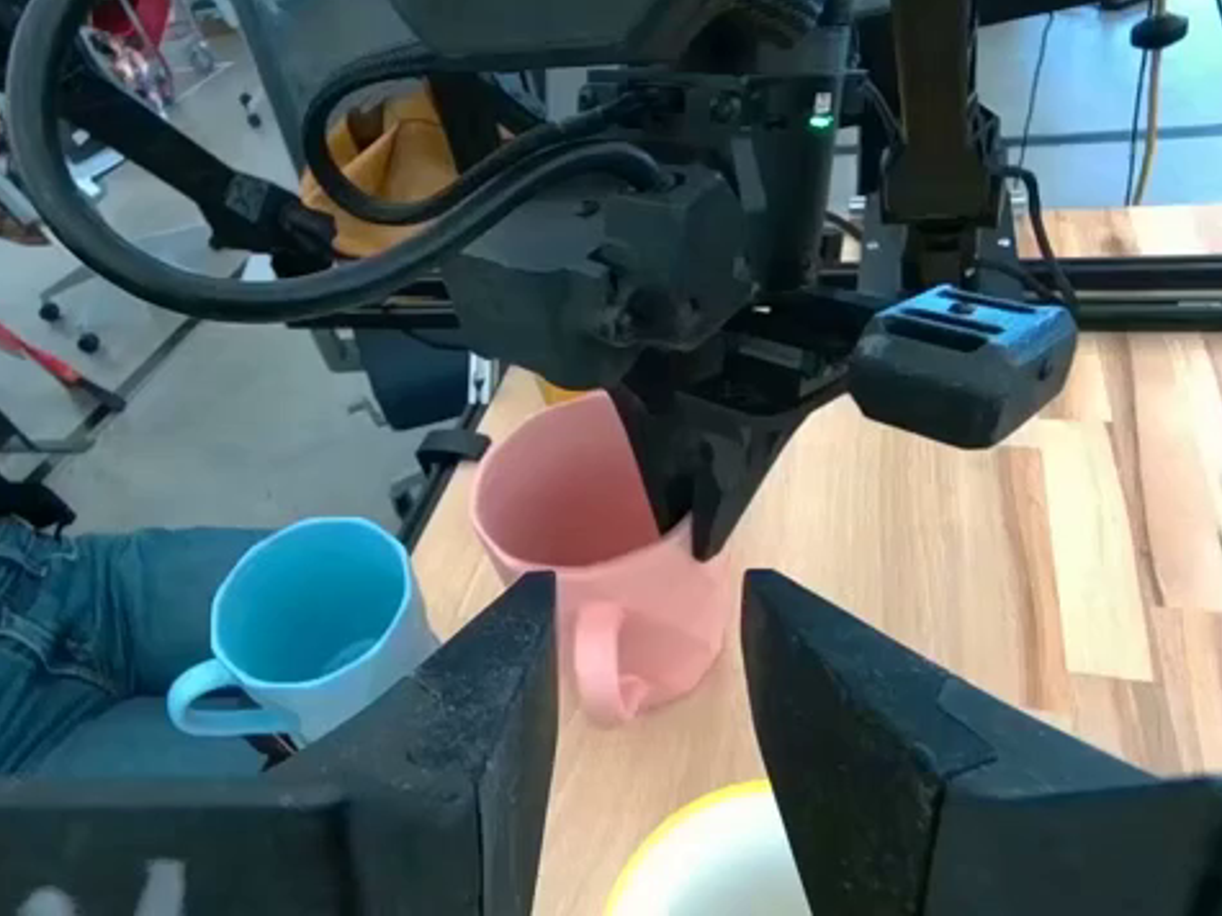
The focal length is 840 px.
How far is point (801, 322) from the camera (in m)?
0.219
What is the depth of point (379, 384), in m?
1.269
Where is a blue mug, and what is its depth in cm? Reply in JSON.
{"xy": [320, 634], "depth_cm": 41.8}
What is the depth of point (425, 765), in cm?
5.9
